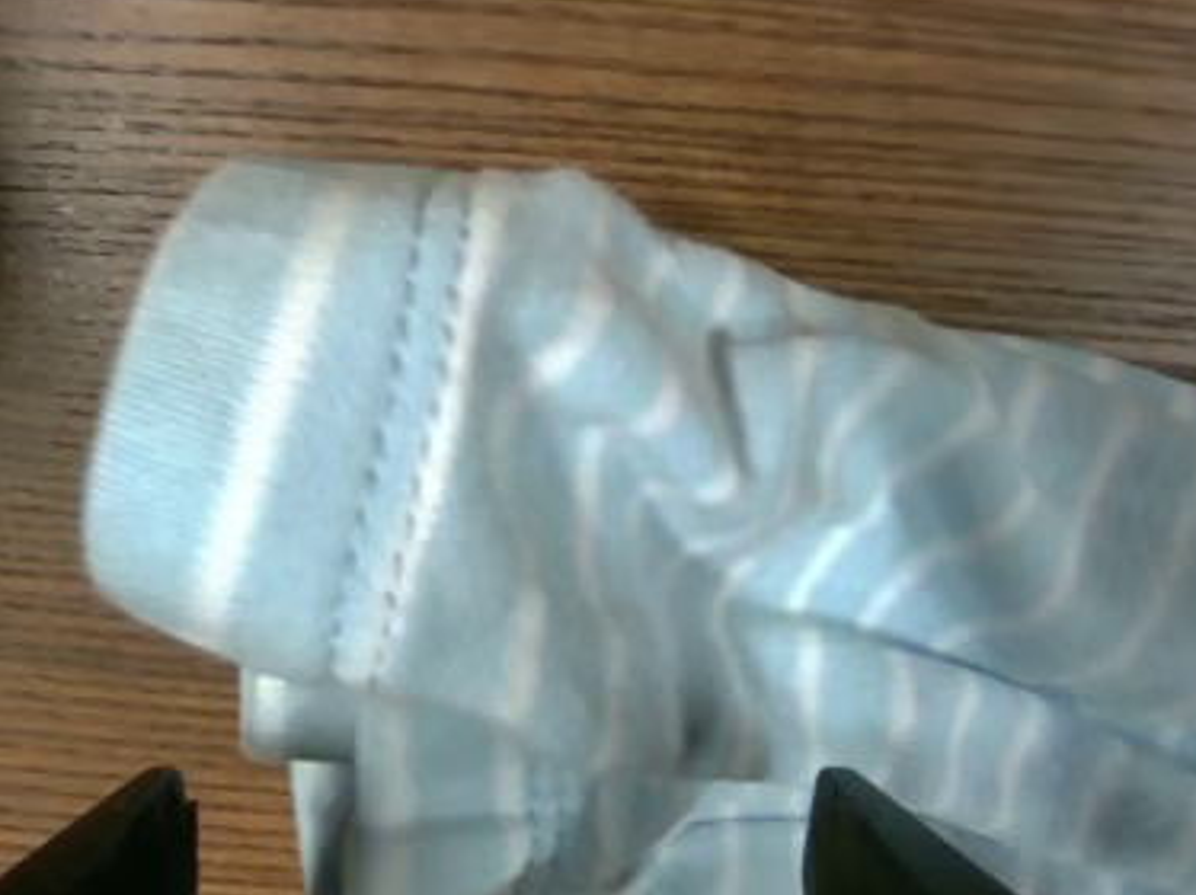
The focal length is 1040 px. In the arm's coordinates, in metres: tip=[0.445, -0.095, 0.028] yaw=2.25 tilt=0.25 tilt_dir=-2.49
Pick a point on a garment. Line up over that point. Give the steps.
Garment: pixel (641, 532)
Where the gripper would land: (500, 658)
Gap right in the image ≈ 0.013 m
Gap up in the image ≈ 0.024 m
Image right, in the arm's axes = (cos(yaw), sin(yaw)) = (cos(2.25), sin(2.25)) = (-0.628, 0.778)
Image up, in the arm's axes = (-sin(yaw), cos(yaw)) = (-0.778, -0.628)
Move = gap right × image right + gap up × image up = 0.013 × (-0.628, 0.778) + 0.024 × (-0.778, -0.628) = (-0.027, -0.005) m
New position = tip + move = (0.445, -0.095) + (-0.027, -0.005) = (0.418, -0.100) m
Length of the move = √((-0.027)² + (-0.005)²) = 0.027 m
Lined up before moving (within 0.02 m)? 0.027 ≥ 0.02, so no
